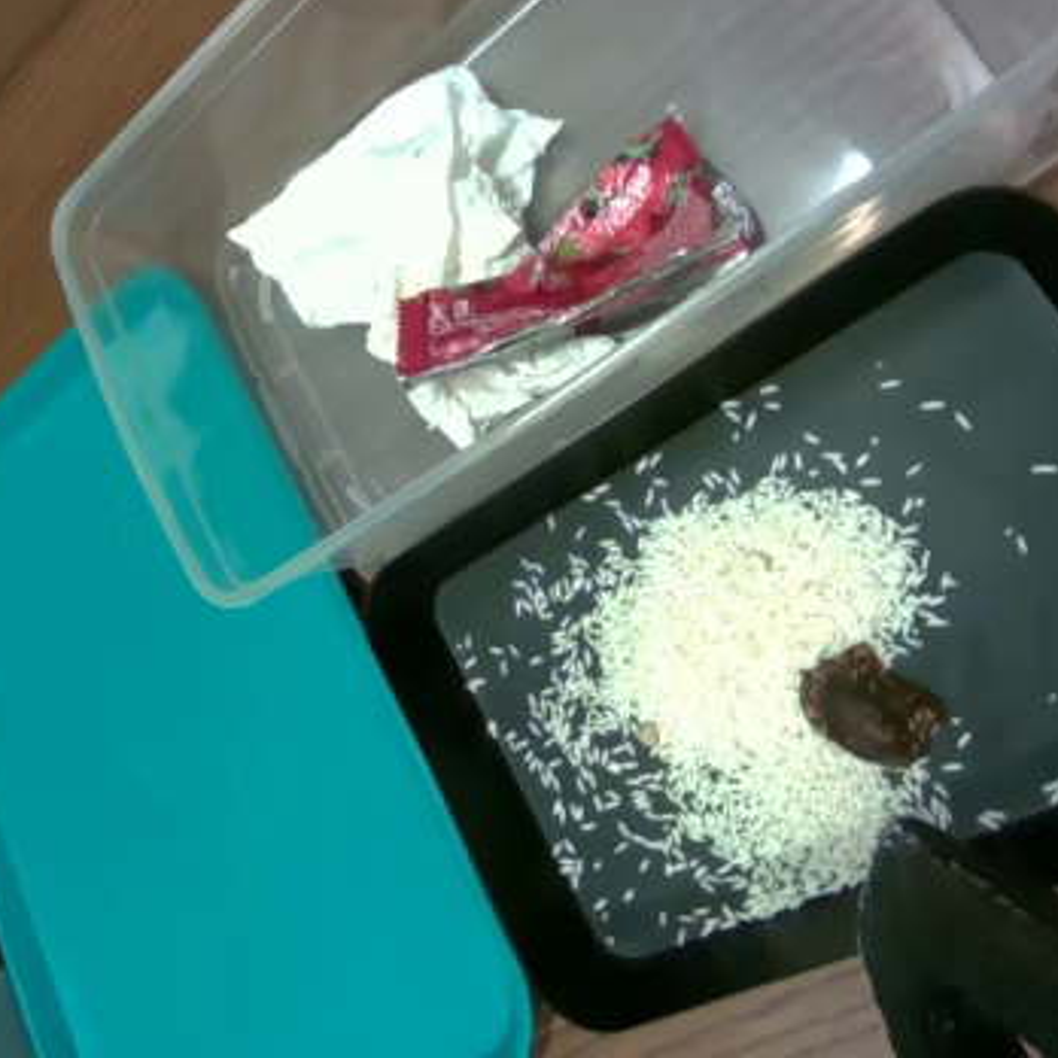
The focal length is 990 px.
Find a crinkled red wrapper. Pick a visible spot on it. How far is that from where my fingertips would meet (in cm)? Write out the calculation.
Where the fingertips would meet: at (384, 869), depth ≈ 9.5 cm
Crinkled red wrapper: at (661, 223), depth ≈ 35.0 cm
Forward = object depth − fingertip depth = 35.0 − 9.5 = 25.5 cm
Right of the fingertips ≈ 9.8 cm
Down from the fingertips ≈ -13.5 cm
Total distance = √(forward² + right² + down²) = √(25.5² + 9.8² + (-13.5)²) = 30.5 cm
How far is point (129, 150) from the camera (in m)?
0.37
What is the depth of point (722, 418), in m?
0.36
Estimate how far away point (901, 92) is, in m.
0.33
